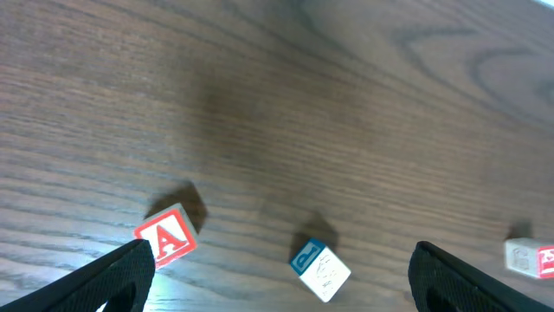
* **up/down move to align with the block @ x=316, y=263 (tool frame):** Down 9 cm
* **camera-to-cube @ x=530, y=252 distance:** 28 cm
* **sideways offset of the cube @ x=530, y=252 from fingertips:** Right 25 cm
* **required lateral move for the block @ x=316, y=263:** Right
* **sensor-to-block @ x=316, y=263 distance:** 21 cm
